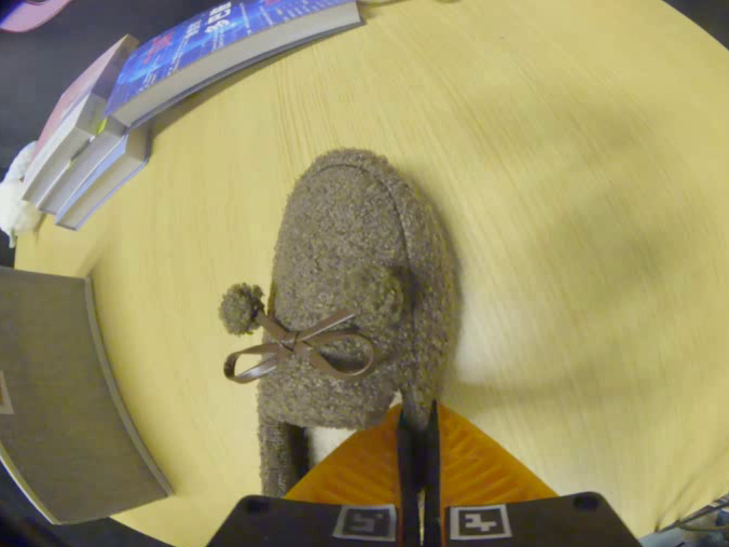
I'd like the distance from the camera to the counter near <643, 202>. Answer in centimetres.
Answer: roughly 16.4 centimetres
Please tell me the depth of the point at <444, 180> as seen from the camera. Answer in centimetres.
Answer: roughly 20.3 centimetres
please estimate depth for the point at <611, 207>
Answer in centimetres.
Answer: roughly 17.0 centimetres
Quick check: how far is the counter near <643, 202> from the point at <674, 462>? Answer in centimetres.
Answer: roughly 19.7 centimetres
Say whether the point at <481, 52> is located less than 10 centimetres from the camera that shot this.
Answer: no
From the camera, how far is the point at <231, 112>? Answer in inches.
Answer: roughly 10.8 inches
